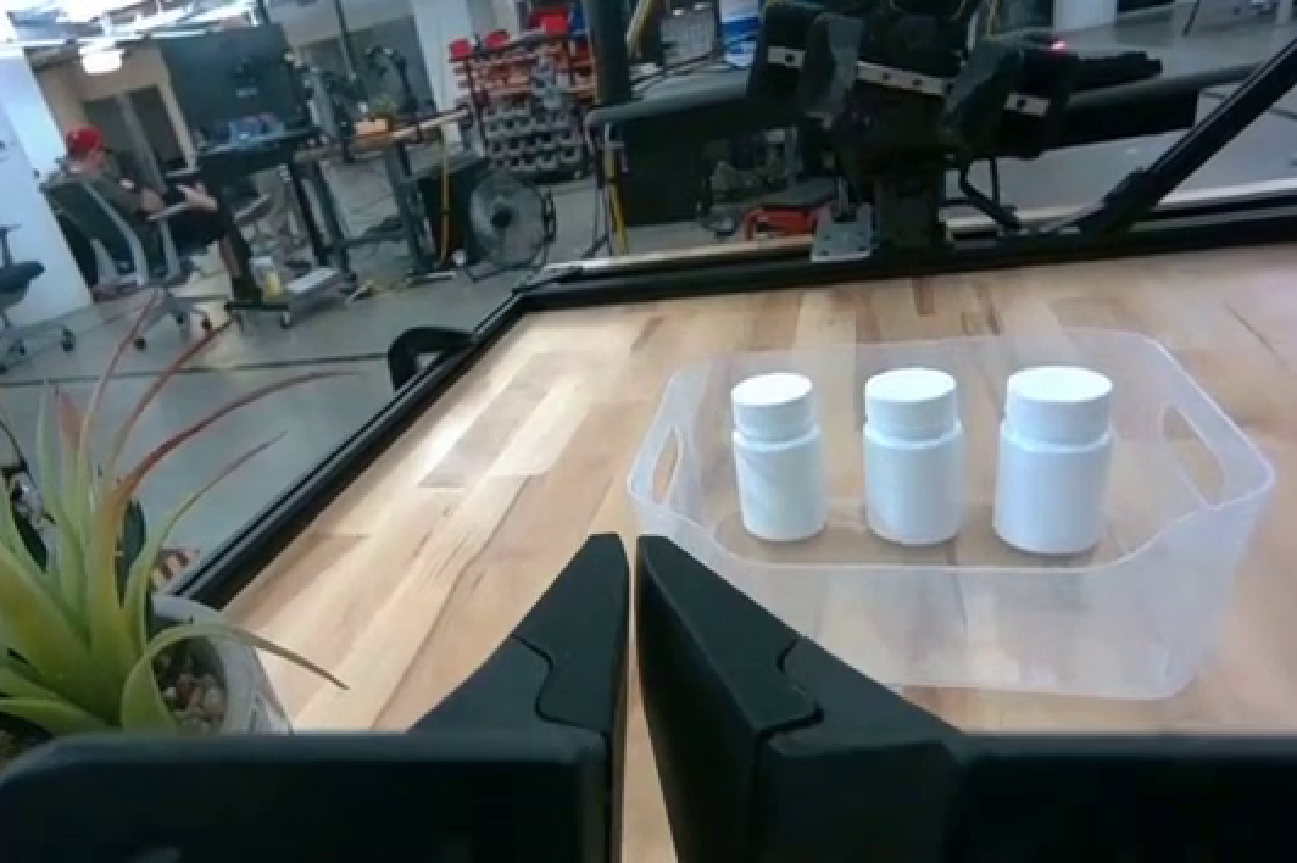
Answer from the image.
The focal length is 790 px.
From the image, the width of the bottle located at (x=910, y=396) is estimated at 4 centimetres.
Depth-wise, of the plant located at (x=49, y=652) and the bottle located at (x=910, y=396), the nearer is the plant.
Based on the photo, the length of the bottle located at (x=910, y=396) is estimated at 8 centimetres.
